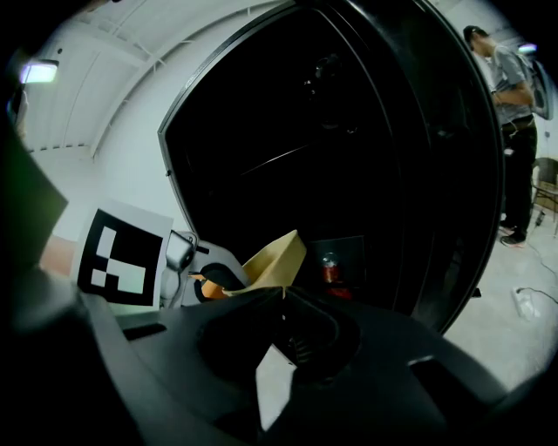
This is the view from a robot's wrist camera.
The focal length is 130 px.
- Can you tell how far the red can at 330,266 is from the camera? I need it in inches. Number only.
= 14.0
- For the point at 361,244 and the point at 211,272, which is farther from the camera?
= point at 361,244
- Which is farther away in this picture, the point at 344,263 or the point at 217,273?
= point at 344,263
